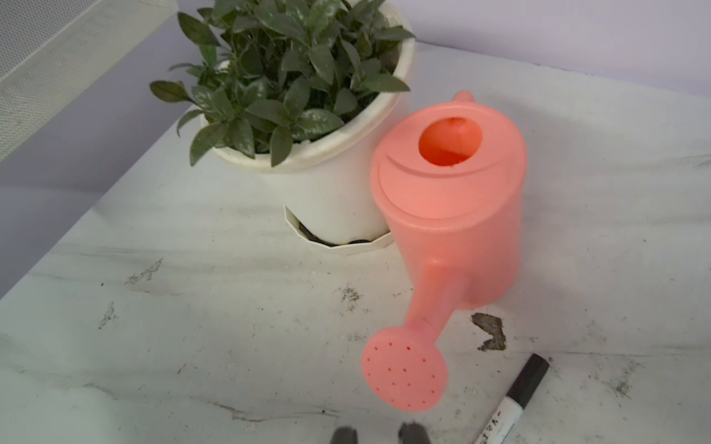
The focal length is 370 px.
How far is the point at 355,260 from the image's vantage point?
1.155 feet

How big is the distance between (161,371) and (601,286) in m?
0.387

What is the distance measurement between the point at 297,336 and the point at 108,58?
339 mm

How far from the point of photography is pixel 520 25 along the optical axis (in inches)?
15.28

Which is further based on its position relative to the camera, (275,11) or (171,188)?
(171,188)

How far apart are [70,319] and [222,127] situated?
0.361m

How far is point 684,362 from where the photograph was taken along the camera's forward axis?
0.230m

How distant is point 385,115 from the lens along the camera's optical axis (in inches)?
9.32

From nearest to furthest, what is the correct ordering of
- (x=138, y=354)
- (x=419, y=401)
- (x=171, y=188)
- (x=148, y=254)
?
(x=419, y=401) → (x=138, y=354) → (x=148, y=254) → (x=171, y=188)

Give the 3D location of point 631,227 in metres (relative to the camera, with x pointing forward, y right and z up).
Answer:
(0.284, 0.218, -0.004)

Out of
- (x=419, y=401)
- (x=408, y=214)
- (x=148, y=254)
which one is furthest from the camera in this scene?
(x=148, y=254)

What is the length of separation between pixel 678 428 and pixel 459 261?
6.51 inches

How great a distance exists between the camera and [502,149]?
0.216 meters

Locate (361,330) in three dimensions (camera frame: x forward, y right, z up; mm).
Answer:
(315, 6, -87)

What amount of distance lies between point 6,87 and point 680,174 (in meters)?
0.574

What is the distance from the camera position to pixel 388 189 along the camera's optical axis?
22.8 centimetres

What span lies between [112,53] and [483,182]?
412 mm

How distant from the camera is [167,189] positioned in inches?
19.73

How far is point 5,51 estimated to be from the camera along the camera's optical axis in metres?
0.429

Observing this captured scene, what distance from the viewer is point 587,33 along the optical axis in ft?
1.148

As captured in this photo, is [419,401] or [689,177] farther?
[689,177]

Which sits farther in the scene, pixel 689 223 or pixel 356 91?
pixel 689 223

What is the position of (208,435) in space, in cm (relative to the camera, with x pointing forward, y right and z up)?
(31.2, -12.0, -16.6)
